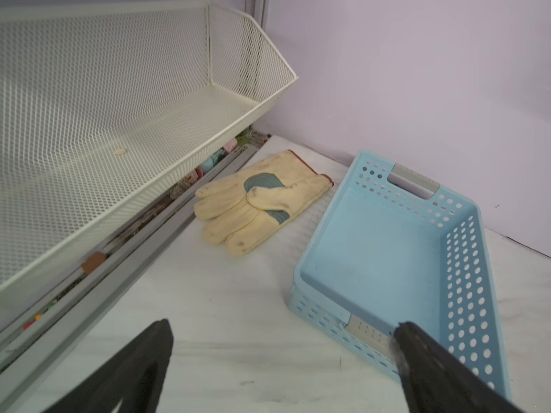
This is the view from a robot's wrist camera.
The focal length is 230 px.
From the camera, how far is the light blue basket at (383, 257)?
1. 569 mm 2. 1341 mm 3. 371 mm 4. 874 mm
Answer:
3.
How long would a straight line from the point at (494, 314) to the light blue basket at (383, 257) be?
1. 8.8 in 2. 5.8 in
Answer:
2.
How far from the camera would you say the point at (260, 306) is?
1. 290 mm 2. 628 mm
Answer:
1.
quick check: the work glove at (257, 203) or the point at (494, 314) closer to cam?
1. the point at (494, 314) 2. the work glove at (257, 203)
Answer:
1.
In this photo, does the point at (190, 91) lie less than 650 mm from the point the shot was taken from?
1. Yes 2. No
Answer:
1.
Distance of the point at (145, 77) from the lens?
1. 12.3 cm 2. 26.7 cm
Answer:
2.
